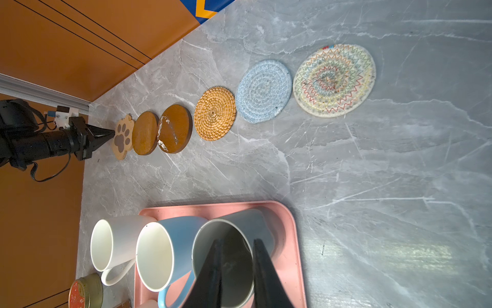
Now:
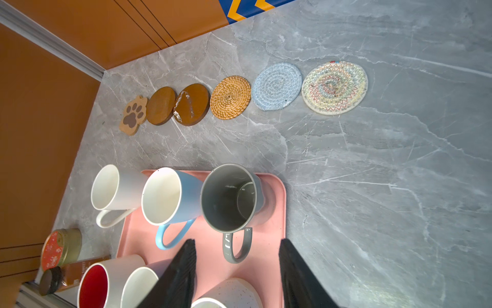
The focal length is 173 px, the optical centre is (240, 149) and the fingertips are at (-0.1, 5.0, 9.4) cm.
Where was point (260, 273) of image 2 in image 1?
out of view
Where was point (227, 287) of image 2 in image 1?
out of view
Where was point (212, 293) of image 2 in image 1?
out of view
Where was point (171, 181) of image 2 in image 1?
[161, 236]
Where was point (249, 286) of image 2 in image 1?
out of view
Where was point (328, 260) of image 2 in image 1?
[359, 299]
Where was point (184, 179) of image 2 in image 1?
[175, 232]
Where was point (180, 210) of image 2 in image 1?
[176, 268]
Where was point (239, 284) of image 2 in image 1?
out of view
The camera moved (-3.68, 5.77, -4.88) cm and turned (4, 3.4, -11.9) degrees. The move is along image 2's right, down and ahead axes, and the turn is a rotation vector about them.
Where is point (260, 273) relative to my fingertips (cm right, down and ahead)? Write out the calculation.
In image 1: out of view, so can't triangulate
Depth by eye ≈ 28.1 cm
Right of the camera ≈ 3.3 cm
Down from the camera ≈ 18.9 cm
Offset = (right, down, depth) - fingertips = (3.3, 18.9, 28.1) - (-0.1, 5.0, 9.4) = (3.4, 13.9, 18.7) cm
Between the fingers? no
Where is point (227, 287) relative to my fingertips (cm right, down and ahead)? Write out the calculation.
In image 1: out of view, so can't triangulate
Depth by eye ≈ 24.0 cm
Right of the camera ≈ -1.7 cm
Down from the camera ≈ 18.0 cm
Offset = (right, down, depth) - fingertips = (-1.7, 18.0, 24.0) - (-0.1, 5.0, 9.4) = (-1.6, 13.0, 14.6) cm
Between the fingers? no
